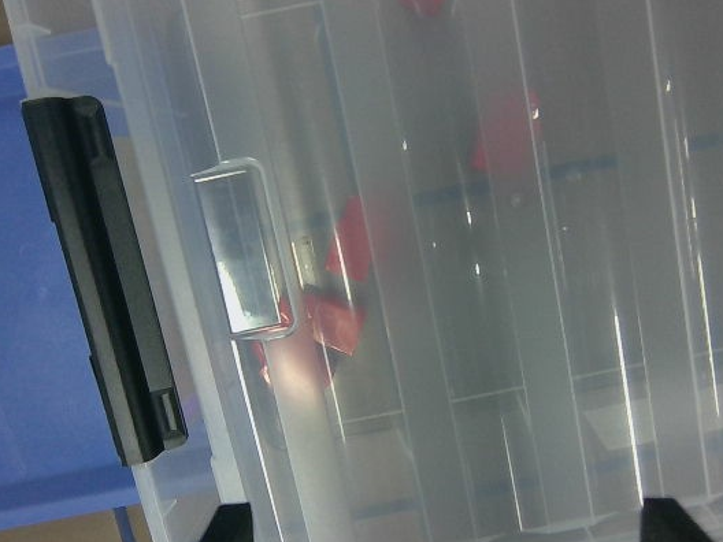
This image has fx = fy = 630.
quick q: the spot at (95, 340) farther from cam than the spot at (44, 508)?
nope
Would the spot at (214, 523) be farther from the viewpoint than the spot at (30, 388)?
nope
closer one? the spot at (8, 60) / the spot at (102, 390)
The spot at (102, 390), I think.
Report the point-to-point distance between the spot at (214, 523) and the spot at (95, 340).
Roughly 191mm in a straight line.
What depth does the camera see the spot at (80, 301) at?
I'd say 300mm.
